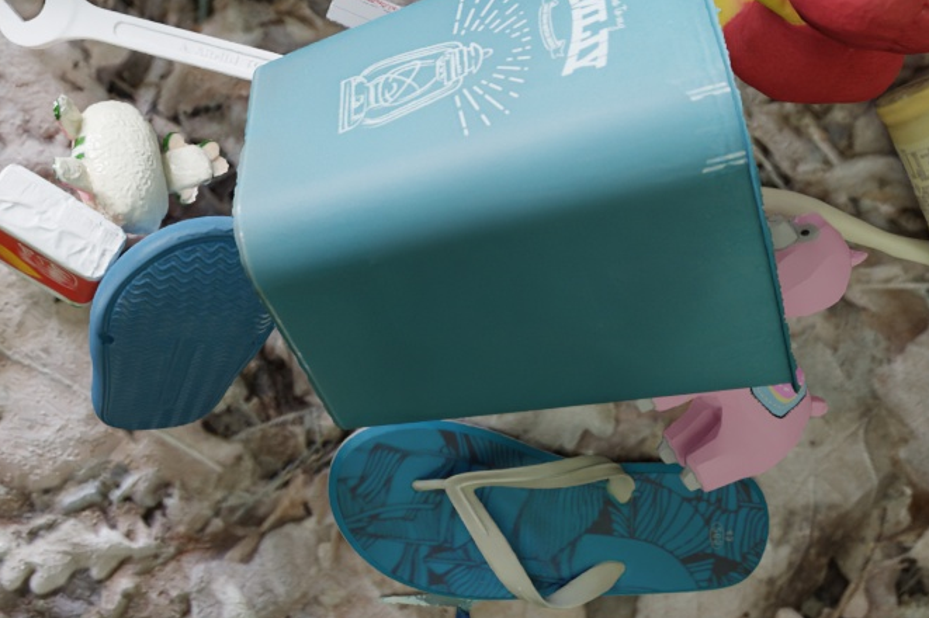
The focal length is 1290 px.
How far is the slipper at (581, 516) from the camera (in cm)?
82.6
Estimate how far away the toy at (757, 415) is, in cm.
74.5
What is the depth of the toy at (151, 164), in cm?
74.7
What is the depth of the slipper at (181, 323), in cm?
74.3
